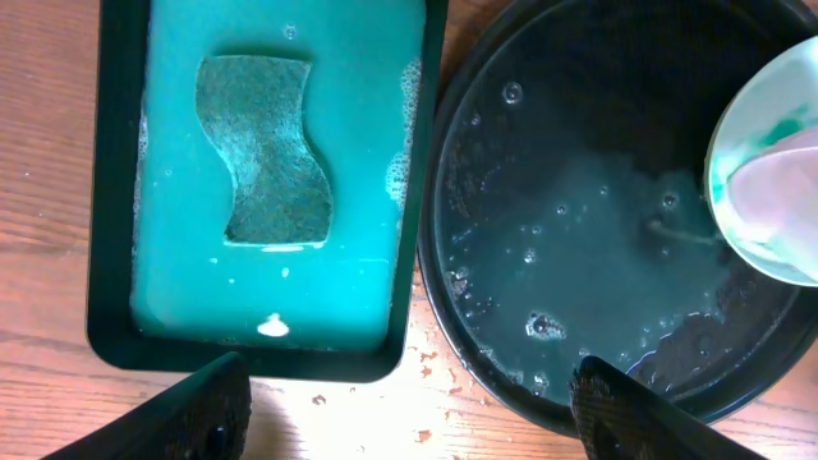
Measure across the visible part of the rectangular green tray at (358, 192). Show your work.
Physical span ≈ 19.6 cm
Opposite edges: (95, 178), (422, 192)
Span in pixels = sqrt((422 - 95)^2 + (192 - 178)^2) = 327 px
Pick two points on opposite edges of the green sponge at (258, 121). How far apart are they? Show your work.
Physical span ≈ 11.9 cm
Opposite edges: (248, 54), (278, 244)
Span in pixels = sqrt((278 - 248)^2 + (244 - 54)^2) = 192 px
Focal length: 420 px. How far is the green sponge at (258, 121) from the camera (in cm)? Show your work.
Depth = focal length * physical span / span in pixels = 420 * 11.9 / 192 = 26.0 cm
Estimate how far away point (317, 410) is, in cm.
30.8
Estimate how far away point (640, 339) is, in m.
0.332
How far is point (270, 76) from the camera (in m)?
0.259
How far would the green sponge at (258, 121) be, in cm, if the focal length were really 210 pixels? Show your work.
Depth = focal length * physical span / span in pixels = 210 * 11.9 / 192 = 13.0 cm
